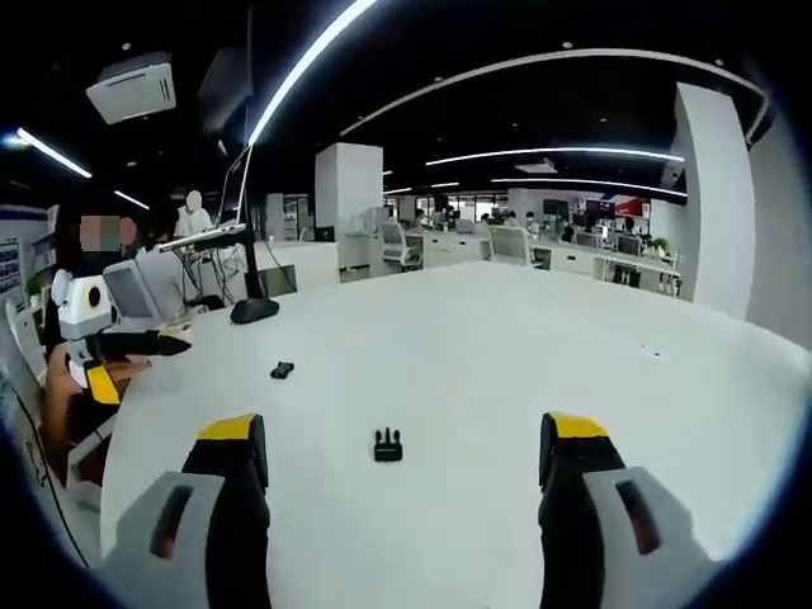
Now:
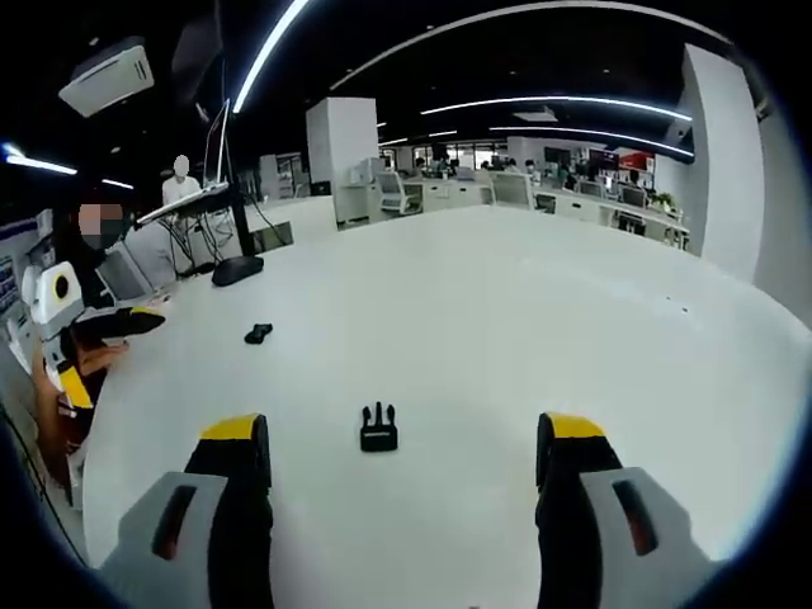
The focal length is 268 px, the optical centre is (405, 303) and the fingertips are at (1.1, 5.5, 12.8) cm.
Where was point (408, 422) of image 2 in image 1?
[415, 443]
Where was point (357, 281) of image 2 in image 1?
[366, 332]
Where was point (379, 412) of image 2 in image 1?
[388, 435]
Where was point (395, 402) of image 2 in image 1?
[401, 428]
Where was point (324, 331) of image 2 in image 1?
[339, 372]
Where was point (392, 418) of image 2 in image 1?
[398, 438]
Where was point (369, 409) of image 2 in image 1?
[380, 432]
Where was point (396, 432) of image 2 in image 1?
[401, 449]
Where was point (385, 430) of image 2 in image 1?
[392, 447]
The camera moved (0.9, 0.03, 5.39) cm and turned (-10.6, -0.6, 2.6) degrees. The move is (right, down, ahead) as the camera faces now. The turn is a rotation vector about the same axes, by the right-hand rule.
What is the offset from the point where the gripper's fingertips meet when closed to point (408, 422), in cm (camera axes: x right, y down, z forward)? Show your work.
Same point in image 1: (415, 443)
Lens distortion: too large to triangulate
Estimated depth ≈ 15.2 cm
Right of the camera ≈ 0.2 cm
Down from the camera ≈ 7.2 cm
Offset = (right, down, depth) − fingertips = (0.2, 7.2, 15.2) − (1.1, 5.5, 12.8) = (-0.9, 1.7, 2.4) cm
Is that point where the fingertips would close? no
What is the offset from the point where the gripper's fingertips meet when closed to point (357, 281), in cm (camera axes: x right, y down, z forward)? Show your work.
Same point in image 1: (366, 332)
Lens distortion: small
With the camera's turn undone = (366, 332) rotated by (10.6, 0.6, -2.6) degrees = (369, 284)
Shift in x = 369 − 357 = 12 px
Pixels from centre = 369 − 405 = -36 px
Depth = (focal length × move right − pixels from centre × move ahead) ÷ shift = (268 × 0.9 − (-36) × 5.39) ÷ 12 = (241.2 − (-194.04)) ÷ 12 = 435.24 ÷ 12 = 36.3 cm
Right of the camera ≈ -6.6 cm
Down from the camera ≈ -3.1 cm
Offset = (right, down, depth) − fingertips = (-6.6, -3.1, 36.3) − (1.1, 5.5, 12.8) = (-7.7, -8.6, 23.5) cm
Is that point where the fingertips would close? no
